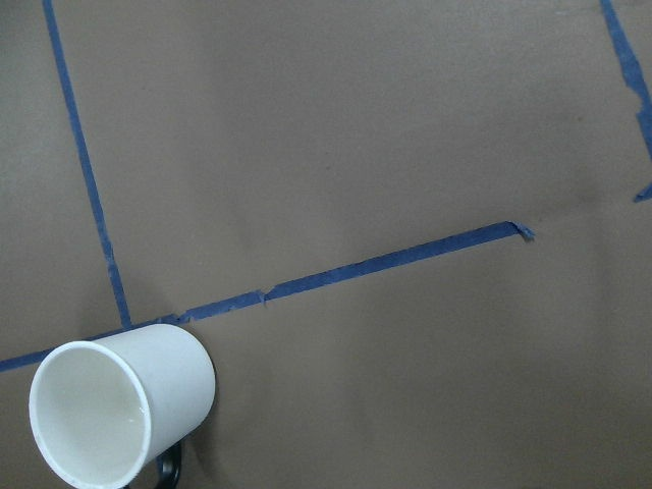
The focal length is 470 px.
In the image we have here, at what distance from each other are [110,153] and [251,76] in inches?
5.43

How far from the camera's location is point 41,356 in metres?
0.417

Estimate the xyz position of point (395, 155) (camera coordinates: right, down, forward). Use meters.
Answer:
(0.046, -0.059, 0.317)

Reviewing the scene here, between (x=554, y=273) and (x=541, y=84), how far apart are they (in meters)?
0.117

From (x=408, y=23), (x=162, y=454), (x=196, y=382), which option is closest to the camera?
(x=408, y=23)

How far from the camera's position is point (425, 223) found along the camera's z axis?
0.312m

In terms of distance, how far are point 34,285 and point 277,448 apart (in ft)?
0.854

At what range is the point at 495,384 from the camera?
301mm

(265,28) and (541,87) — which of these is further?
(265,28)

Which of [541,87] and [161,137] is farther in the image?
[161,137]

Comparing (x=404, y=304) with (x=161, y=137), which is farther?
(x=161, y=137)

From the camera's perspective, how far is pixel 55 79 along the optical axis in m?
0.404

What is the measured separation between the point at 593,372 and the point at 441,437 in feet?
0.338

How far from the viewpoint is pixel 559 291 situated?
11.36 inches

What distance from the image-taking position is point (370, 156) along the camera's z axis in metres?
0.322

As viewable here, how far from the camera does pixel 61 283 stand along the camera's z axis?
0.408 metres

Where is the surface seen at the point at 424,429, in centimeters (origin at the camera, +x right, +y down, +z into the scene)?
(6.5, 12.5, 31.6)

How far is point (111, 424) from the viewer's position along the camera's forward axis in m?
0.344

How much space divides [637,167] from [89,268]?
40.7cm

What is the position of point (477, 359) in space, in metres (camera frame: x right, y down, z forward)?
(0.097, 0.075, 0.304)

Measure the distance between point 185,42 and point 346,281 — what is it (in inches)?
8.76

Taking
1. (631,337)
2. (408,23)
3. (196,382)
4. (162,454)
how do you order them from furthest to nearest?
(162,454)
(196,382)
(408,23)
(631,337)

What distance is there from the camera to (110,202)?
39.0 cm
